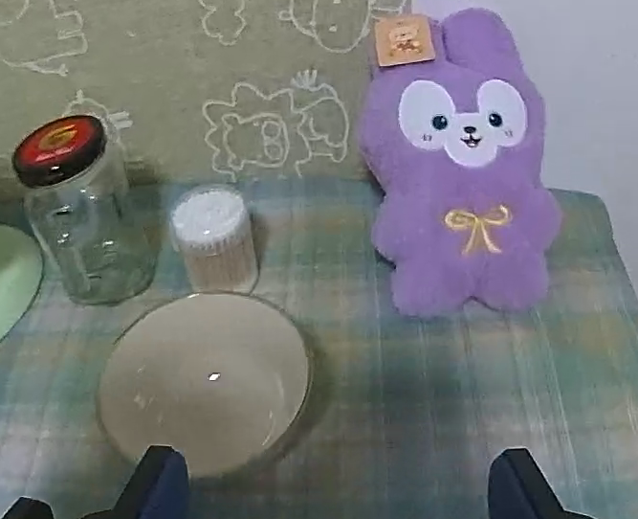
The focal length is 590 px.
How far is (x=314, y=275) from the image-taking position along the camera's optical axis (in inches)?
18.15

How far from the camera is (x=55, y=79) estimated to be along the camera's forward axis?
461 mm

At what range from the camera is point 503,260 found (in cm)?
39.0

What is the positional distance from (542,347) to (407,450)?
0.128 m

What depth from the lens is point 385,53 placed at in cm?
39.7

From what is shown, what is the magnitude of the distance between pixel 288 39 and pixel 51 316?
294 millimetres

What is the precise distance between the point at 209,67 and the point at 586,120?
0.324 metres

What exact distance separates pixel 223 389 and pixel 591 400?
24.5 centimetres

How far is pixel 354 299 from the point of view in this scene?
0.440 meters

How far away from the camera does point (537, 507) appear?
0.089 meters

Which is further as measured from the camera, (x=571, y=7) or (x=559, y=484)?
(x=571, y=7)

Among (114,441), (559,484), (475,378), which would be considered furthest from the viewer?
(475,378)

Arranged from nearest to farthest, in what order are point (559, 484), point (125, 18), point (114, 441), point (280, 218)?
point (114, 441) → point (559, 484) → point (125, 18) → point (280, 218)

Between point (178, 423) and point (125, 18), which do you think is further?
point (125, 18)

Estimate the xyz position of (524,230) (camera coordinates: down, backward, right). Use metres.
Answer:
(-0.022, -0.389, 0.141)

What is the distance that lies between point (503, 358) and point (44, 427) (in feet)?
1.084

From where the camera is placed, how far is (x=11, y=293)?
1.505 ft

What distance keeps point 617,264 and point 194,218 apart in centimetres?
33.8

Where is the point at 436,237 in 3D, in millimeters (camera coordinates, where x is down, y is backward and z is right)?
(-15, -390, 78)

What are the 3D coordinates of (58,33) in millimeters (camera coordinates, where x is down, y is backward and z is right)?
(-190, -430, -214)

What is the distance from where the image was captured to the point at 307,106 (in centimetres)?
48.4

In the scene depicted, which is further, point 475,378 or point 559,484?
point 475,378

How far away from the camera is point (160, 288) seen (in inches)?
18.35
